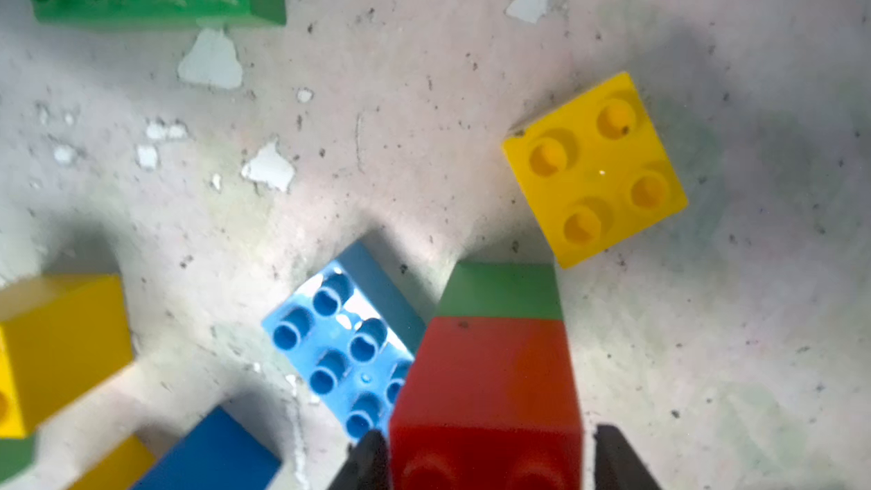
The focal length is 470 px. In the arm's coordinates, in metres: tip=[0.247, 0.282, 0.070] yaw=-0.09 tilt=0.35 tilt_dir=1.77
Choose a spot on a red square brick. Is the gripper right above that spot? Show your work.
Red square brick: pixel (485, 369)
Where the gripper would land: (483, 448)
Gap right in the picture ≈ 0.000 m
Gap up in the picture ≈ 0.017 m
Picture right, in the arm's axes = (cos(yaw), sin(yaw)) = (cos(-0.09), sin(-0.09)) = (0.996, -0.090)
Picture up, in the arm's axes = (-sin(yaw), cos(yaw)) = (0.090, 0.996)
Move = gap right × picture right + gap up × picture up = 0.000 × (0.996, -0.090) + 0.017 × (0.090, 0.996) = (0.002, 0.017) m
Target = tip + move = (0.247, 0.282) + (0.002, 0.017) = (0.249, 0.299) m
Length of the move = √(0.002² + 0.017²) = 0.017 m
Lined up (within 0.02 m)? 0.017 < 0.02, so yes
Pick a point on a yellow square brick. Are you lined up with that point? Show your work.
Yellow square brick: pixel (593, 168)
Where the gripper would land: (483, 448)
Gap right in the picture ≈ 0.022 m
Gap up in the picture ≈ 0.052 m
Picture right, in the arm's axes = (cos(yaw), sin(yaw)) = (cos(-0.09), sin(-0.09)) = (0.996, -0.090)
Picture up, in the arm's axes = (-sin(yaw), cos(yaw)) = (0.090, 0.996)
Move = gap right × picture right + gap up × picture up = 0.022 × (0.996, -0.090) + 0.052 × (0.090, 0.996) = (0.027, 0.050) m
Target = tip + move = (0.247, 0.282) + (0.027, 0.050) = (0.274, 0.332) m
Length of the move = √(0.027² + 0.050²) = 0.057 m
Lined up (within 0.02 m)? 0.057 ≥ 0.02, so no
